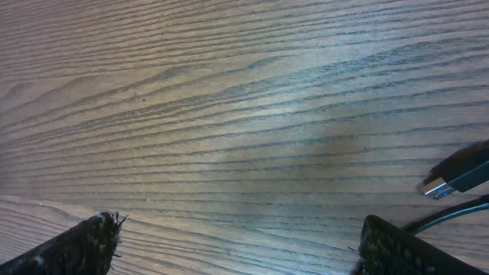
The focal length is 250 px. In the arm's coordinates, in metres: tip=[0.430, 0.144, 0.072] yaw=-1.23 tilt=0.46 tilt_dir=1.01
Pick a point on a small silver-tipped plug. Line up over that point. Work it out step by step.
Small silver-tipped plug: pixel (458, 177)
Spot straight below the gripper: (276, 179)
Error right in the image ≈ 0.096 m
Error up in the image ≈ 0.011 m
Image right, in the arm's axes = (cos(yaw), sin(yaw)) = (cos(-1.23), sin(-1.23)) = (0.334, -0.942)
Image up, in the arm's axes = (-sin(yaw), cos(yaw)) = (0.942, 0.334)
Move = error right × image right + error up × image up = 0.096 × (0.334, -0.942) + 0.011 × (0.942, 0.334) = (0.042, -0.087) m
Target = tip + move = (0.430, 0.144) + (0.042, -0.087) = (0.472, 0.057) m
Length of the move = √(0.042² + (-0.087)²) = 0.097 m
Lined up to begin with (within 0.02 m)? 0.097 ≥ 0.02, so no
